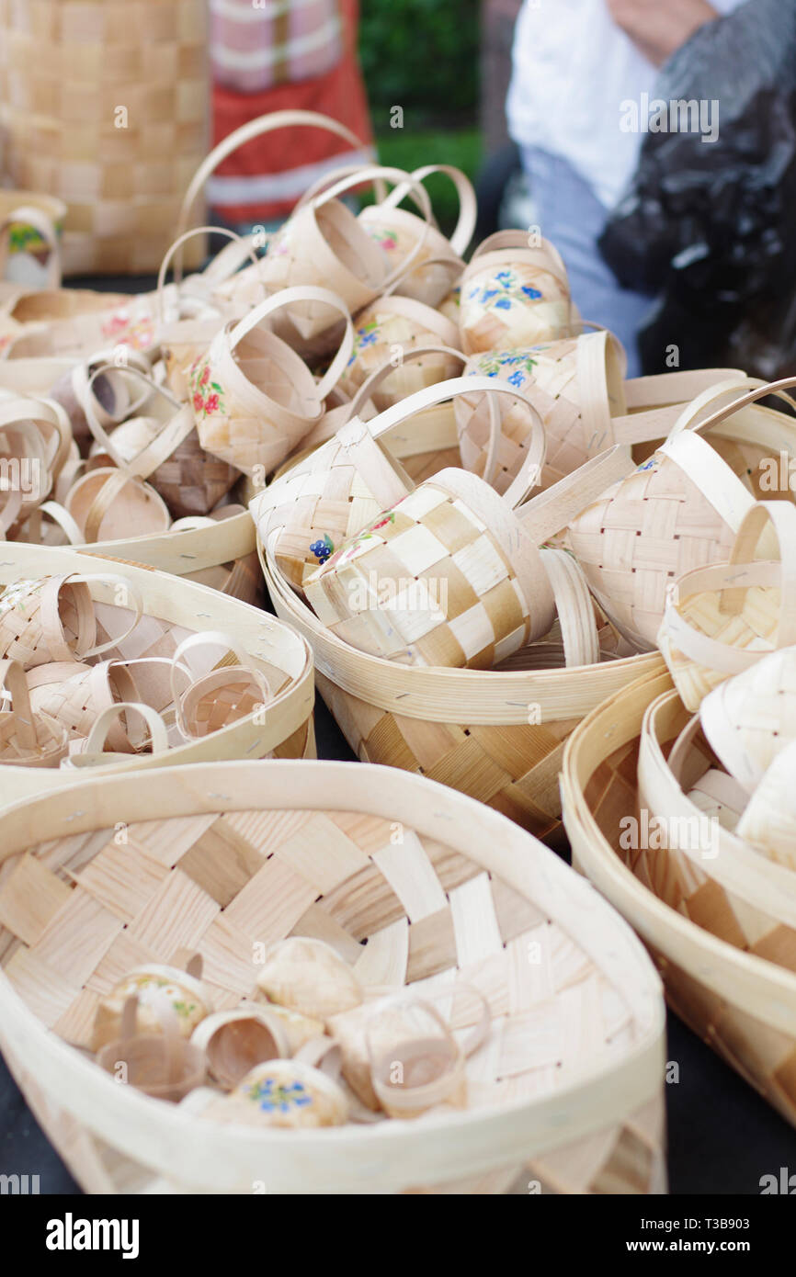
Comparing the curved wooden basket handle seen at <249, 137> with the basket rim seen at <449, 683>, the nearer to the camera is the basket rim.
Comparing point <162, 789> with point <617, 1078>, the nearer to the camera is point <617, 1078>.
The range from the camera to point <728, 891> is 0.870 m.
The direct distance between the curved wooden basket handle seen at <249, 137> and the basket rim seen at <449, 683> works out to 0.700 m.
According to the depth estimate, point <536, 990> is 0.879 m from the camera.
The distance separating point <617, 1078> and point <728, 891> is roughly 0.140 m.
